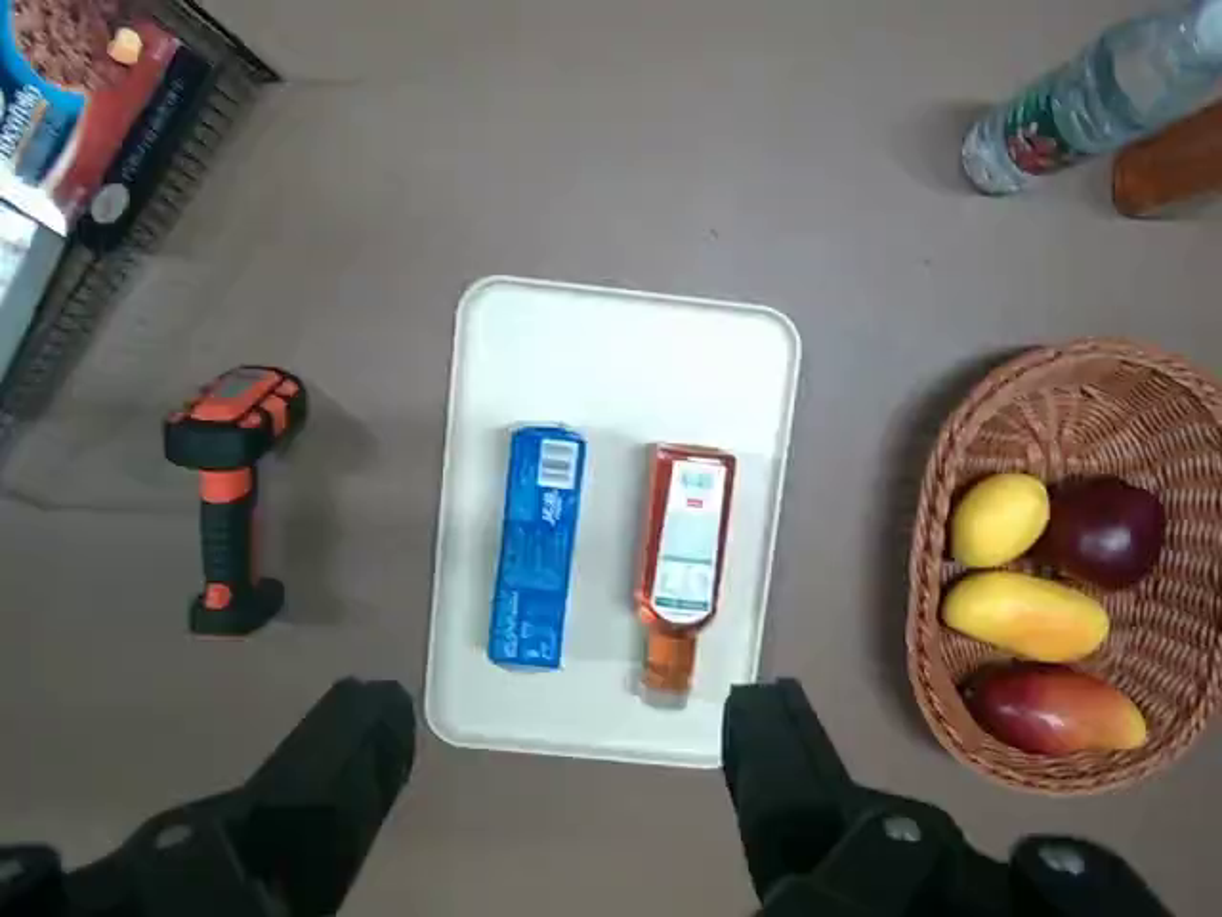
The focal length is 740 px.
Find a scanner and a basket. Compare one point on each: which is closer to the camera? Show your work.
Scanner: at (228, 501), depth ≈ 49.3 cm
Basket: at (1163, 660), depth ≈ 58.5 cm
Compare the depths: 49.3 < 58.5
Closer to the camera: scanner
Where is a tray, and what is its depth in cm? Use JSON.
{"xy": [613, 354], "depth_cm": 57.5}
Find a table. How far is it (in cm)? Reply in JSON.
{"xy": [573, 839], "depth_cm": 62.2}
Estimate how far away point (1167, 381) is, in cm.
54.2
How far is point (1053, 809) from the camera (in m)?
0.629
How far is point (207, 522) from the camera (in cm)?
49.4
